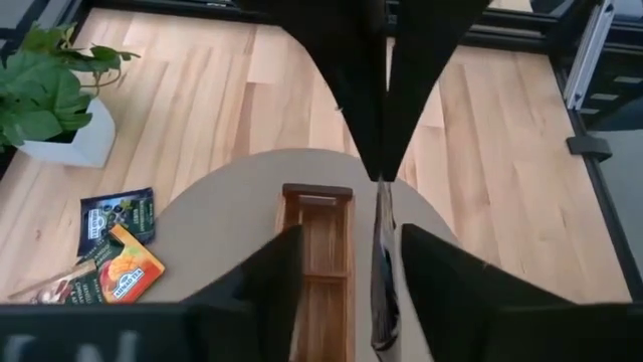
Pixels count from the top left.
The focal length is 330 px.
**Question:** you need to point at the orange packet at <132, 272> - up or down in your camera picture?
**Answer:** Down

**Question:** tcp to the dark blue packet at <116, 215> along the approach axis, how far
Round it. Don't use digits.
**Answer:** Twenty-two centimetres

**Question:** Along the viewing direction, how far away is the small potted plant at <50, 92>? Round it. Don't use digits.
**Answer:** Twenty-seven centimetres

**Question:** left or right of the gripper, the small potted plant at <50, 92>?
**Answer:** Left

